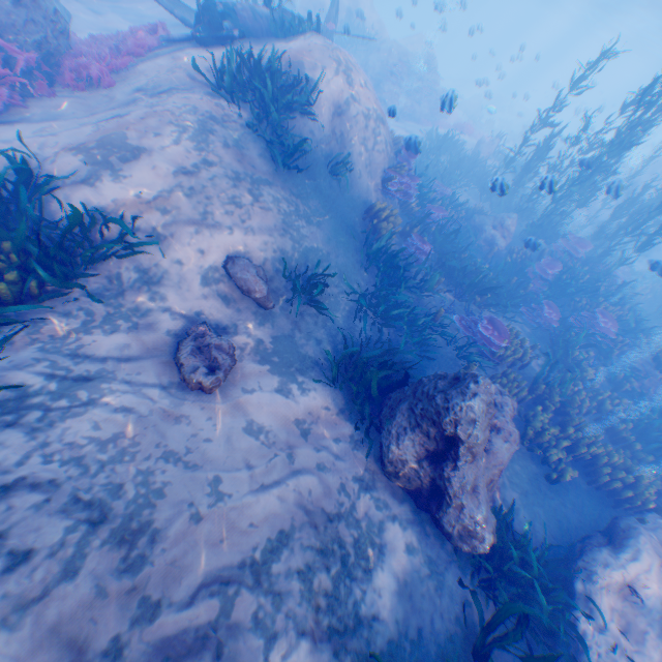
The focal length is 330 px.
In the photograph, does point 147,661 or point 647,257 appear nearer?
point 147,661

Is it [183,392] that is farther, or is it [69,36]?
[69,36]

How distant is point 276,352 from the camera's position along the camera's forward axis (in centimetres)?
680

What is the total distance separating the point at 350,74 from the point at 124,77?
649cm

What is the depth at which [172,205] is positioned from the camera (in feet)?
21.3

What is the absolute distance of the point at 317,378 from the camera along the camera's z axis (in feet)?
22.4

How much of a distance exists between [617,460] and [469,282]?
5.82m

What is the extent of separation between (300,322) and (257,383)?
197cm

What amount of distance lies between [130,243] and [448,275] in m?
9.17

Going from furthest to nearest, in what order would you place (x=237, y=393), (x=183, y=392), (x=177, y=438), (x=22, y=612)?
(x=237, y=393)
(x=183, y=392)
(x=177, y=438)
(x=22, y=612)

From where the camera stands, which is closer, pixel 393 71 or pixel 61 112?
pixel 61 112

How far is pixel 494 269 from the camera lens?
12.9 metres

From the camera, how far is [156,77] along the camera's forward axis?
8.91 meters

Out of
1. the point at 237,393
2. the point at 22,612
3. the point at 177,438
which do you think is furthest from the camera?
the point at 237,393

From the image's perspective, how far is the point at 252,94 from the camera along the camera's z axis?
8.47m

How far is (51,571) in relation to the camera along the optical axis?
280cm

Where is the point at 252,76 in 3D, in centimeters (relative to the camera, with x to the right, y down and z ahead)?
(-202, -660, 857)

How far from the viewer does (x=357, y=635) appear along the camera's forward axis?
3803 mm

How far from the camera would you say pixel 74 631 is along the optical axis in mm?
2588

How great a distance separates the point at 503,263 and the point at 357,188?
663 cm

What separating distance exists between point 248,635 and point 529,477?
669cm

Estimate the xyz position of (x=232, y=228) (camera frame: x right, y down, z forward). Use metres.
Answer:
(-2.10, -2.18, 7.02)

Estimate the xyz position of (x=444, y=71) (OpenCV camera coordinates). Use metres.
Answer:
(19.48, -44.57, 56.94)
